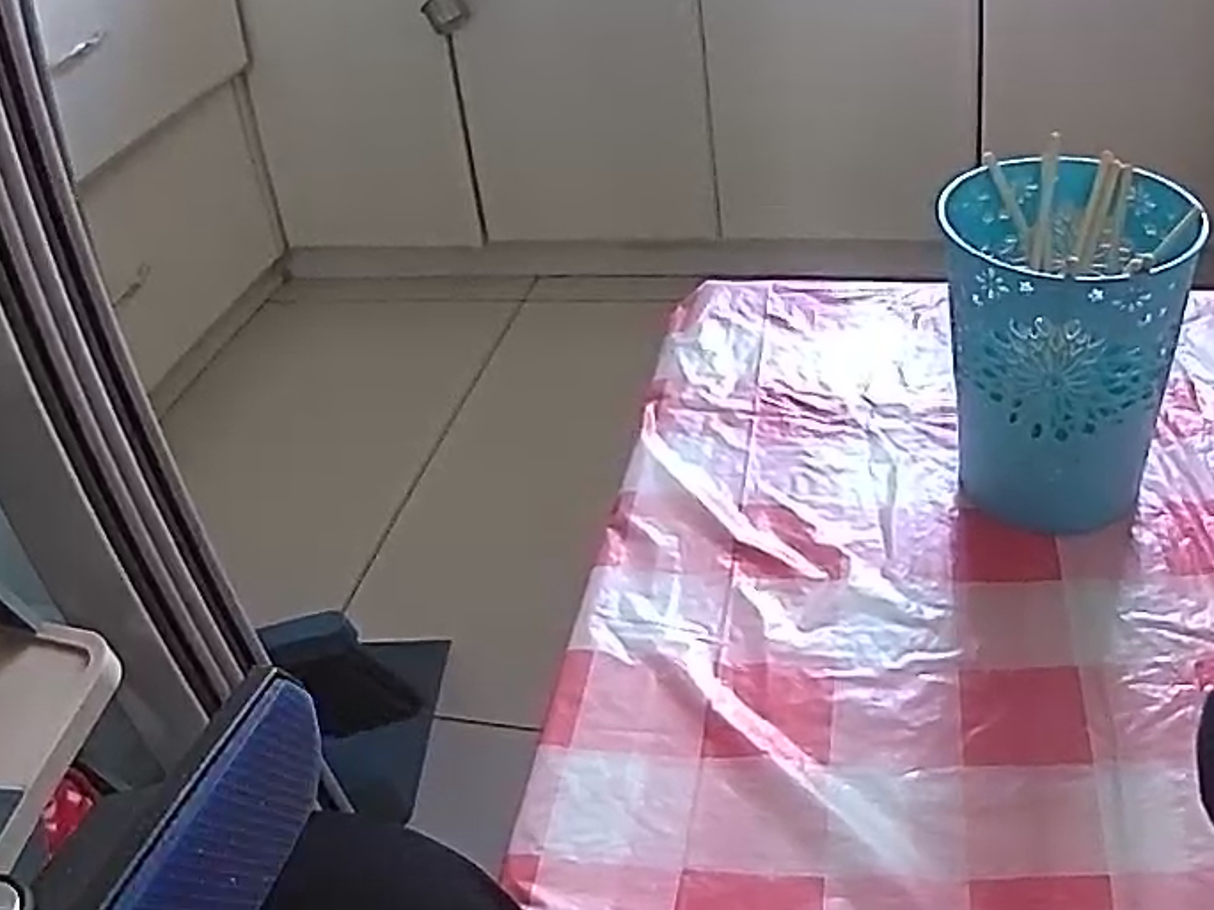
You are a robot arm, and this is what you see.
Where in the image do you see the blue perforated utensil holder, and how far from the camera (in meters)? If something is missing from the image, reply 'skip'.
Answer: 1067,353, 0.48 metres
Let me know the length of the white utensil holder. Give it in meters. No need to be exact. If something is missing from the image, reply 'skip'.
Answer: skip
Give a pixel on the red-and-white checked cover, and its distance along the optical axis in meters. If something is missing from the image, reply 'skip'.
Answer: 938,742, 0.44 metres
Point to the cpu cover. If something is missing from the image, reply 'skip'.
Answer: skip
